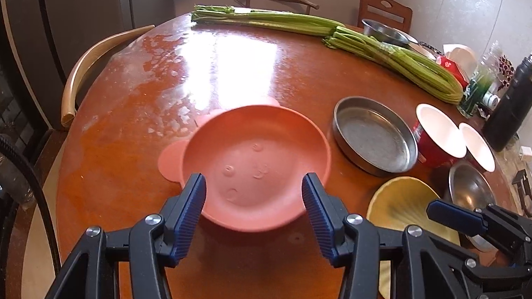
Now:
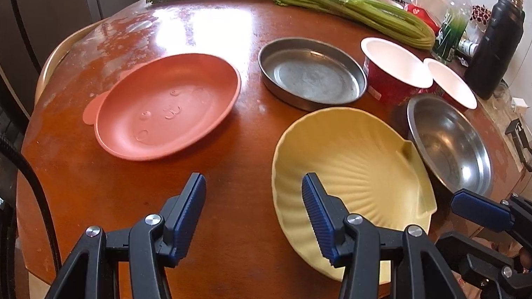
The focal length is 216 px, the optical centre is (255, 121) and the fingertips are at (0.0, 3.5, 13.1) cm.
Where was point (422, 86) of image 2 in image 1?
[461, 156]
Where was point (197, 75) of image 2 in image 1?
[278, 131]
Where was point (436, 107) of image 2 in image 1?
[467, 172]
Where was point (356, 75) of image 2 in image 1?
[407, 140]
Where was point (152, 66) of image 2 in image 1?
[232, 114]
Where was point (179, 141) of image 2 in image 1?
[278, 213]
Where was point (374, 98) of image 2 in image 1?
[418, 161]
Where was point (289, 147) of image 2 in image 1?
[373, 215]
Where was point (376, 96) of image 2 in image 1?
[421, 160]
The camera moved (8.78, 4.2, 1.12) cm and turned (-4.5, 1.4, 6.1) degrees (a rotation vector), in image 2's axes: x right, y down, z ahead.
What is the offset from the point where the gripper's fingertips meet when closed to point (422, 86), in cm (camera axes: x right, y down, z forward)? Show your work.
Match in image 1: (461, 156)
Lens distortion: too large to triangulate
Depth: about 18.9 cm
Right of the camera: about 19.1 cm
Down from the camera: about -4.0 cm
Offset = (right, down, depth) - fingertips = (19.1, -4.0, 18.9) - (0.0, 3.5, 13.1) = (19.1, -7.5, 5.8) cm
Between the fingers? no
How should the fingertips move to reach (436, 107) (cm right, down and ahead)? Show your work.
Match in image 1: (467, 172)
Lens distortion: too large to triangulate
Depth: about 19.3 cm
Right of the camera: about 22.0 cm
Down from the camera: about -1.8 cm
Offset = (right, down, depth) - fingertips = (22.0, -1.8, 19.3) - (0.0, 3.5, 13.1) = (22.0, -5.3, 6.2) cm
Between the fingers? no
